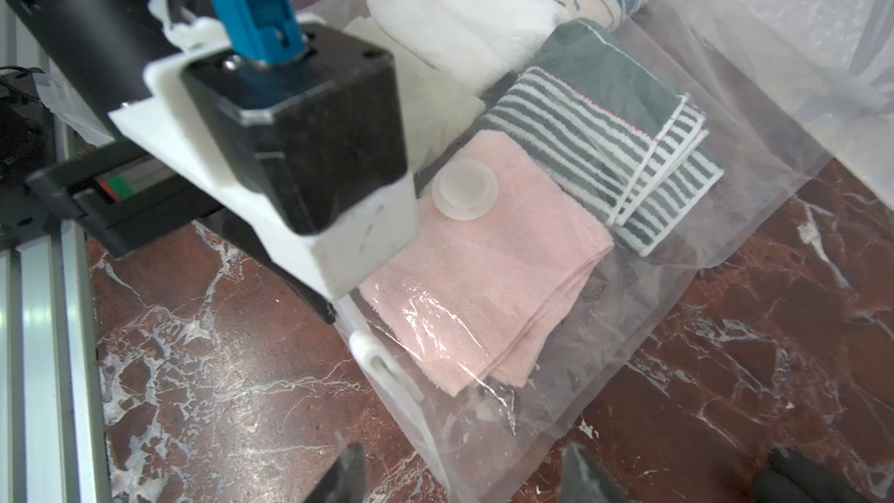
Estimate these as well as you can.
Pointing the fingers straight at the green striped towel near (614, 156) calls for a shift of 5.5 inches to the right and 0.6 inches up.
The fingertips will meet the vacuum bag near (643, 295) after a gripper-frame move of 6.1 inches to the right, 3.2 inches down and 8.0 inches forward.
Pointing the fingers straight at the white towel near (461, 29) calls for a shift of 0.2 inches to the left and 4.7 inches up.
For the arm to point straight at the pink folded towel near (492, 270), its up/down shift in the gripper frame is 1.7 inches down.
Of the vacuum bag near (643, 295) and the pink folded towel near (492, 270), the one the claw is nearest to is the pink folded towel.
